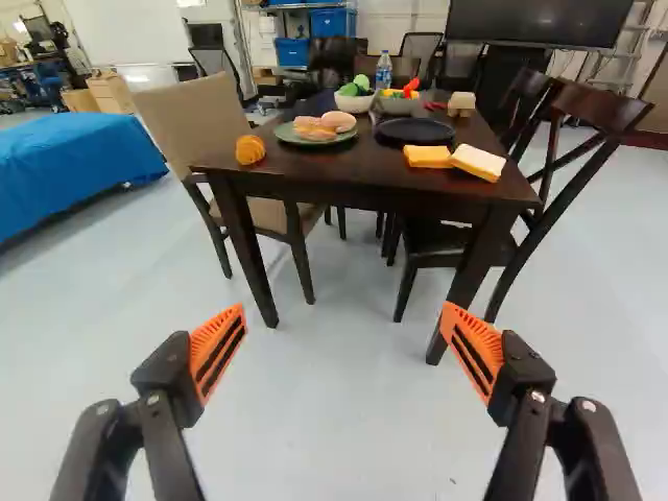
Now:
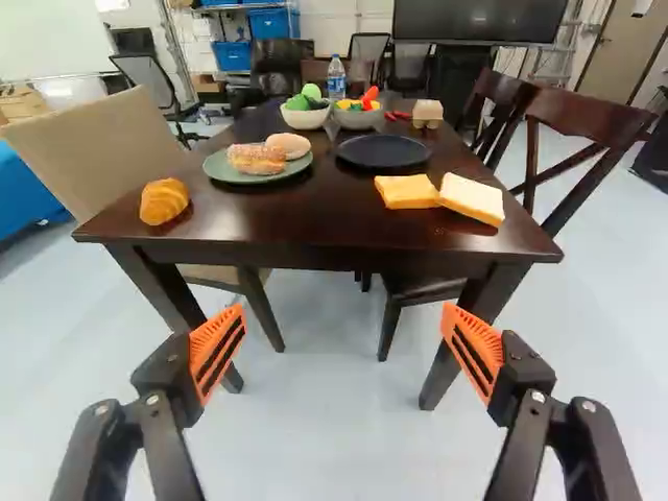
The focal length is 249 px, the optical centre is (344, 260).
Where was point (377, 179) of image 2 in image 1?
[405, 146]
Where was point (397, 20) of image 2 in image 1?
[451, 20]
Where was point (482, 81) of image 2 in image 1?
[518, 79]
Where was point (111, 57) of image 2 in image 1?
[189, 49]
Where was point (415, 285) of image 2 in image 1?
[429, 247]
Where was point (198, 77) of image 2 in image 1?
[259, 71]
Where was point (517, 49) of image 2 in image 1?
[574, 53]
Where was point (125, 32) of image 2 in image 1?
[199, 27]
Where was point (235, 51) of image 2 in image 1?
[294, 48]
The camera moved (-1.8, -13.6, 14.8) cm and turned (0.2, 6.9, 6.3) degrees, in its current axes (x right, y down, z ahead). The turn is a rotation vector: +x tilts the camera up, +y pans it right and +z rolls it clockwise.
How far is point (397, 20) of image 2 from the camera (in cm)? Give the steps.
Match in image 1: (451, 20)
Lens distortion: too large to triangulate
Estimated depth ≈ 264.5 cm
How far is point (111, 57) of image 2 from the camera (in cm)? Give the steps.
Match in image 1: (189, 49)
Lens distortion: too large to triangulate
Estimated depth ≈ 193.7 cm
